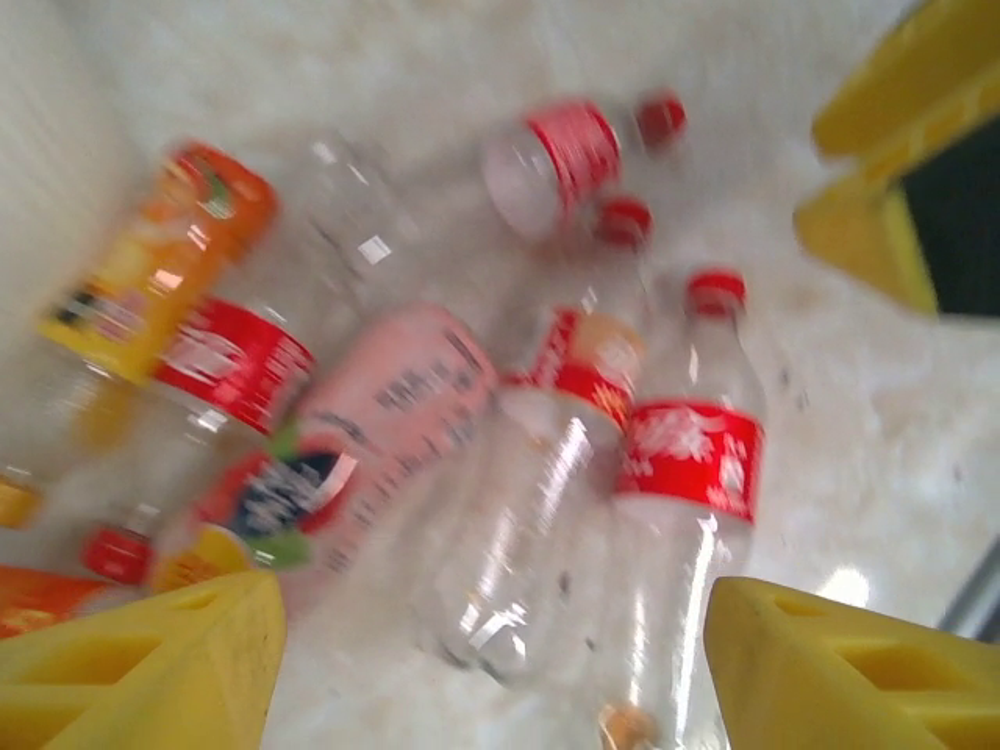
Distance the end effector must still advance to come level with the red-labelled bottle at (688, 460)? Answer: About 0.150 meters.
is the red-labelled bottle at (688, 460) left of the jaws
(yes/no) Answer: No.
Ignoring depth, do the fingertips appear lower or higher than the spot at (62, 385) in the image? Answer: Lower.
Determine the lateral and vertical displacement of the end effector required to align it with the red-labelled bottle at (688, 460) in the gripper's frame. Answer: Right 0.082 meters, down 0.072 meters.
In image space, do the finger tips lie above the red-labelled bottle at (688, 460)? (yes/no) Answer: No.
